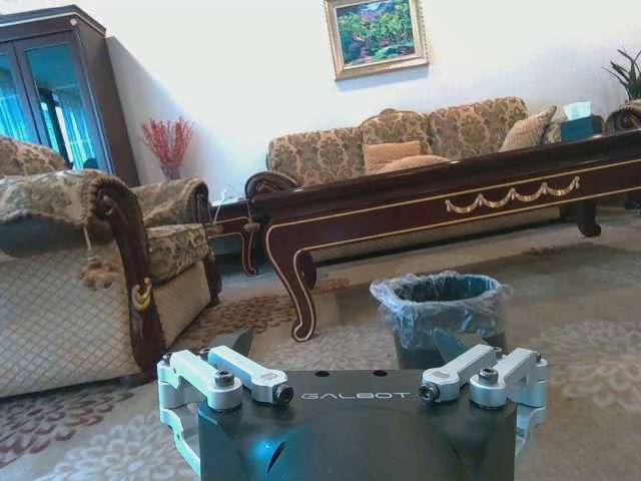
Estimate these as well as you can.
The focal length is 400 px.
The extra depth of the spot at pixel 432,16 over the spot at pixel 64,198 is 2.27 meters.
The extra depth of the spot at pixel 170,202 over the spot at pixel 35,421 is 0.78 meters.
The spot at pixel 360,153 appears at a camera distance of 3.09 meters.
The estimated depth of the spot at pixel 132,171 from the camera is 3.29 meters.
The distance between the camera and the spot at pixel 541,51 comes out to 3.31 meters.
Taking depth into account, the spot at pixel 360,153 and the spot at pixel 35,421 are 2.58 meters apart.
